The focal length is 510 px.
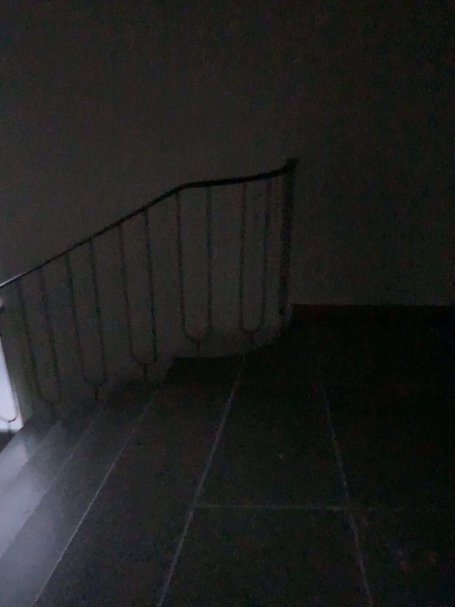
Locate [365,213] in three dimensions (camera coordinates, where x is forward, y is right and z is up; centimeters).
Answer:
(276, 75, 45)

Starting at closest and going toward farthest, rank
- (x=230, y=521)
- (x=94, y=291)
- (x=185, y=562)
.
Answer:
(x=185, y=562)
(x=230, y=521)
(x=94, y=291)

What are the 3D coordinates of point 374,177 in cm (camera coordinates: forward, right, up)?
(268, 78, 63)

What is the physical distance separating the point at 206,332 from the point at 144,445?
3.57ft

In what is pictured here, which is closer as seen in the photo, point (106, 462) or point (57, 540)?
point (57, 540)

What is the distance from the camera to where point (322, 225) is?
2.82m

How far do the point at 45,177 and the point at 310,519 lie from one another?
2.16m

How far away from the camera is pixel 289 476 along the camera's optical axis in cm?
188

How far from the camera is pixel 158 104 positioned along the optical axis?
2576 mm

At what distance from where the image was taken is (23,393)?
336 centimetres

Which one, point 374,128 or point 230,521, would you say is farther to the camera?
point 374,128

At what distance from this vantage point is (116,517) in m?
1.72

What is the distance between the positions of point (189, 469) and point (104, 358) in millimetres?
1465

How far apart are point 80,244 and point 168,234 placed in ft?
1.71

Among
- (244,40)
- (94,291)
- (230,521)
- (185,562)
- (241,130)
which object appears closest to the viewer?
(185,562)

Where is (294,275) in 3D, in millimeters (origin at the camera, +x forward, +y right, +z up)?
(2961, 393, 127)

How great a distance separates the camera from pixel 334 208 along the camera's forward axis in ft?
9.08

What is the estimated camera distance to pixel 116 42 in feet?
8.08

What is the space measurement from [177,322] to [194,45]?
1505 mm

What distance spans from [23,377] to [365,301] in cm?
222

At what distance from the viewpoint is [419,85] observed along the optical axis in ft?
8.11

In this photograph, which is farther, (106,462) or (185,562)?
(106,462)

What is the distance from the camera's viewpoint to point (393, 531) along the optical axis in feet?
5.45
